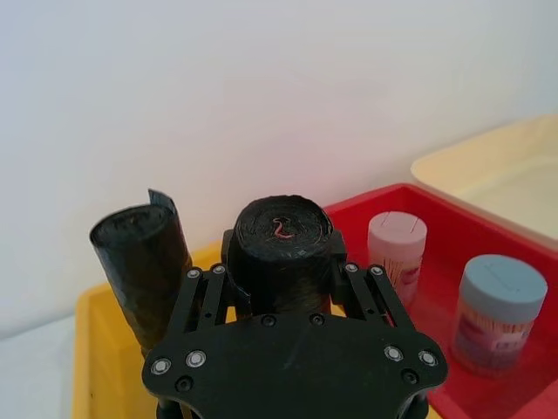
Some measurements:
(1) Need the closer of the plain black roll located at (144, 263) and the surface at (459, 312) to the camera.
a) the plain black roll located at (144, 263) b) the surface at (459, 312)
Solution: a
(2) Of the surface at (492, 345) and the surface at (474, 19), which one is farther from the camera?
a) the surface at (474, 19) b) the surface at (492, 345)
Solution: a
(3) In this picture, how far from the camera is the surface at (234, 168)?
a) 175 mm b) 732 mm c) 358 mm d) 1499 mm
Solution: c
(4) Let me know whether the surface at (324, 357) is farther from the camera than 200 mm.
a) Yes b) No
Solution: b
(5) How far off is the surface at (426, 278) from whoever took this picture?
a) 357 mm b) 185 mm
Solution: a
(6) Judging from the image, how far is the surface at (324, 357) from the plain black roll located at (144, 263)?
a) 182 mm b) 554 mm c) 318 mm d) 105 mm
Solution: d
(7) How far away does the surface at (545, 270) sit from the point where this was shot?
a) 143 mm b) 289 mm c) 585 mm
Solution: b
